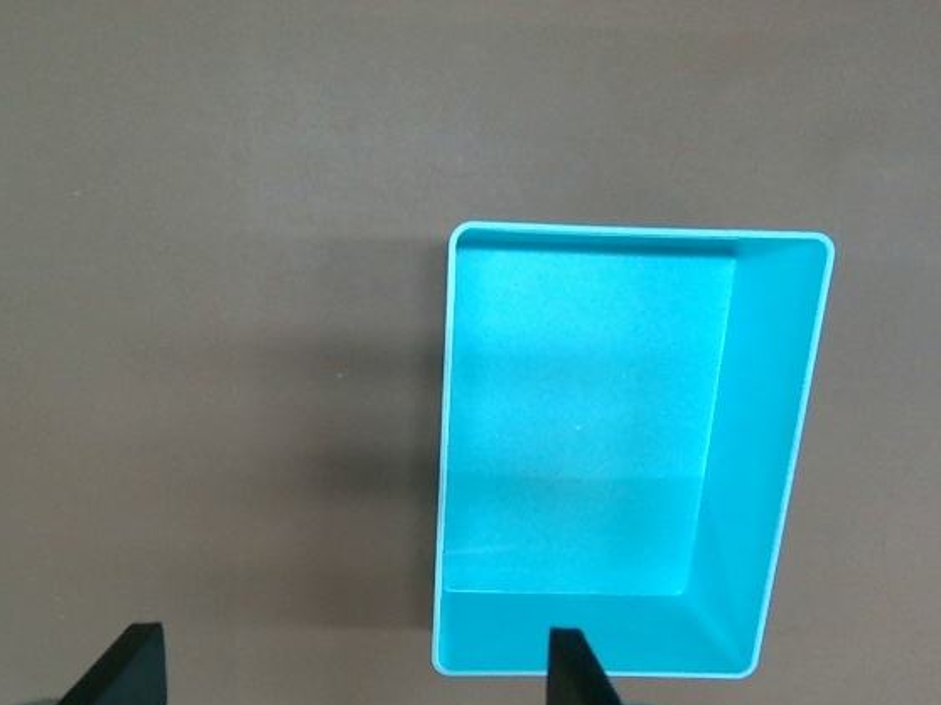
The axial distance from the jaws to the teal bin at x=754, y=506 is 0.304 metres.
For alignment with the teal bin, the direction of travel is right.
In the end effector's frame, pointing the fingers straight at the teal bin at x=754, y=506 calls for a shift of 0.269 metres right and 0.049 metres down.
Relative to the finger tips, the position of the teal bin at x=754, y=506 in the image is higher.
